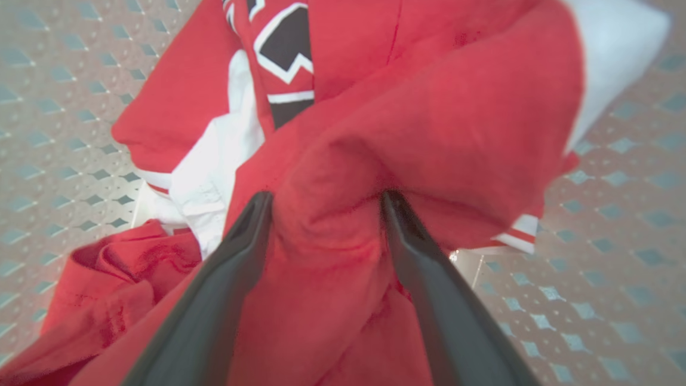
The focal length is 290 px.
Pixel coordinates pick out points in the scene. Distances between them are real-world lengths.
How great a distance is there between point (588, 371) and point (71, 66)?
21.3 cm

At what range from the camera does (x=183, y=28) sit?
0.131 meters

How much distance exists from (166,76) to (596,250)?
0.189m

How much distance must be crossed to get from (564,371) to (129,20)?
0.701 feet

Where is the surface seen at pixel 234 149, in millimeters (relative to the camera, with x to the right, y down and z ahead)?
(-48, -19, 126)

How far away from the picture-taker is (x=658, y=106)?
0.282 feet

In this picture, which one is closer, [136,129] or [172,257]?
[136,129]

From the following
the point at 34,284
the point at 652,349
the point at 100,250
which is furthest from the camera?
the point at 100,250

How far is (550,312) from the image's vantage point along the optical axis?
11.3 centimetres

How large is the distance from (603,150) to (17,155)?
213mm

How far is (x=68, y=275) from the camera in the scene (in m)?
0.128

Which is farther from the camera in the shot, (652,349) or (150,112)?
(150,112)

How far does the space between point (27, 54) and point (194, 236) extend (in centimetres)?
10.1

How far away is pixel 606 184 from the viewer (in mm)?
102

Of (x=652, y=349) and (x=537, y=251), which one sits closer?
(x=652, y=349)

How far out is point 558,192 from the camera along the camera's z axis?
120mm

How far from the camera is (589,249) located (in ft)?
0.342

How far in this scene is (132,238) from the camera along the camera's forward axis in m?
0.149

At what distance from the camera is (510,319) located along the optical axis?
0.128 m

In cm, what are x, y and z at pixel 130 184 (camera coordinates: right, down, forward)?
(-11.3, -0.4, 14.8)

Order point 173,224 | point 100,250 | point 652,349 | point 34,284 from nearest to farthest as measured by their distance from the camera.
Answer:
1. point 652,349
2. point 34,284
3. point 100,250
4. point 173,224

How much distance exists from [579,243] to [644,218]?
23mm

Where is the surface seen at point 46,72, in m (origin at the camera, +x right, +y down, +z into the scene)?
(-0.107, -0.043, 0.095)
